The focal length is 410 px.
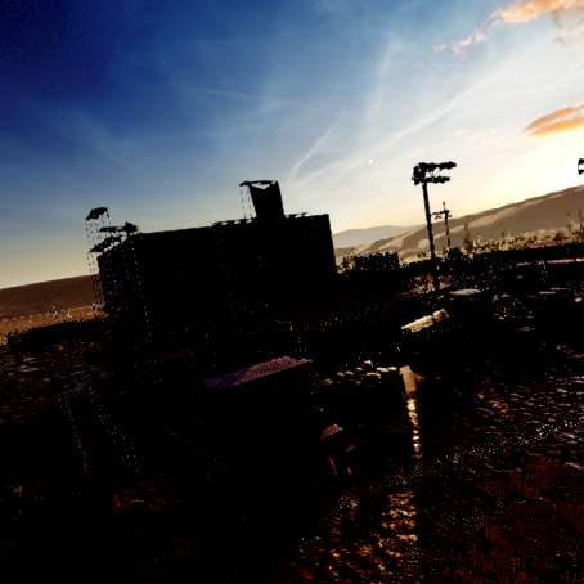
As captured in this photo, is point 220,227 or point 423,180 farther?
point 220,227

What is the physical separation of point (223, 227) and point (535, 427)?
118ft

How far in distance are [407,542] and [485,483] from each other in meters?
3.32

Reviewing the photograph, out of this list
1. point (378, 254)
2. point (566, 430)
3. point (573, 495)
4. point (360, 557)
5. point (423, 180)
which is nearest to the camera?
point (360, 557)

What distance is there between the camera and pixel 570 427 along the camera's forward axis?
14.6m

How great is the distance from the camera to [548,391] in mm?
17850

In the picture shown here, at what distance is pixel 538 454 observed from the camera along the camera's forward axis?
1328cm

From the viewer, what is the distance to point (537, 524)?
10.2m

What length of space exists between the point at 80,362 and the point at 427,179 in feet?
121

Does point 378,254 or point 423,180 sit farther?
point 378,254

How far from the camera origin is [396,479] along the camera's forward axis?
1287cm

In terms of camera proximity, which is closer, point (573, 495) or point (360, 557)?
point (360, 557)

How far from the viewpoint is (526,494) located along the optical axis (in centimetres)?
1136

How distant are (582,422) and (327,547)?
1046 cm

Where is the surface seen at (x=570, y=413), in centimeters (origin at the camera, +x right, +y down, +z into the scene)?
(1021, 444, 1555)

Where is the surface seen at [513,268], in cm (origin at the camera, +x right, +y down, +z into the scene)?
(3488, -390, 6629)

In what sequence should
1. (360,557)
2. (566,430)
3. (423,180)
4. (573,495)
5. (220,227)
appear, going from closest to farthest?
(360,557) → (573,495) → (566,430) → (423,180) → (220,227)

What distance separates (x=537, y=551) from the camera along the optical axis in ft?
30.9

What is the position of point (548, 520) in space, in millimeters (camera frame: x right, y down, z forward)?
(6233, 5546, 10303)

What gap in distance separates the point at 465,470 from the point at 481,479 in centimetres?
63

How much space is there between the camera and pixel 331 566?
983cm

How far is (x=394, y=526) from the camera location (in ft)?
35.8

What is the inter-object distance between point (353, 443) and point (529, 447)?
18.7 ft
